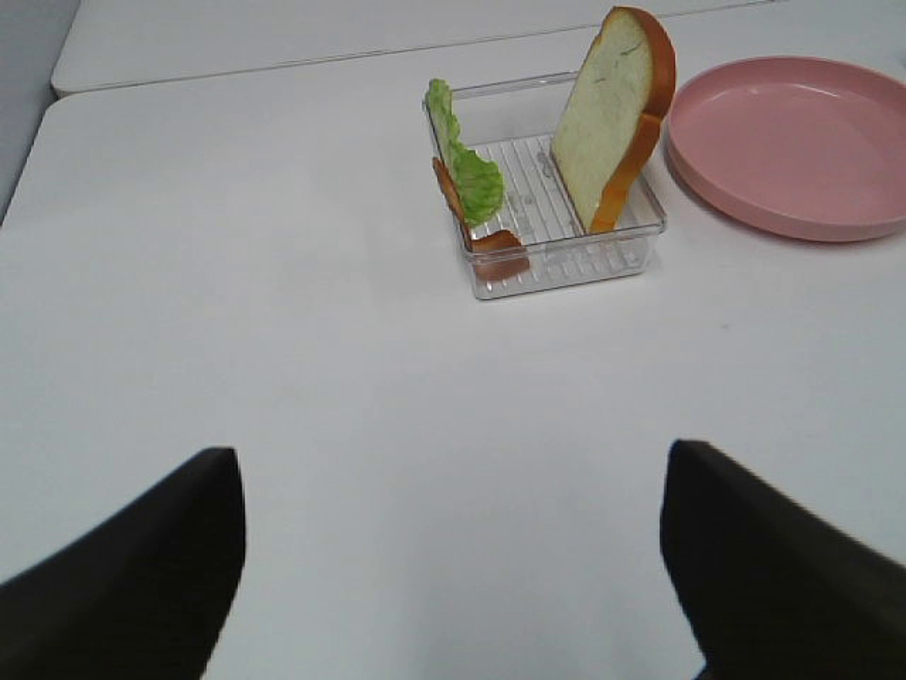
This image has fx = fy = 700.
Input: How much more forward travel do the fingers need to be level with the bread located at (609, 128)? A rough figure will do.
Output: approx. 38 centimetres
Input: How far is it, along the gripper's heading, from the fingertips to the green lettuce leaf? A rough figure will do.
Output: approx. 45 centimetres
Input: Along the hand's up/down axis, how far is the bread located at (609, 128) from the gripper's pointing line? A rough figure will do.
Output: up by 2 centimetres
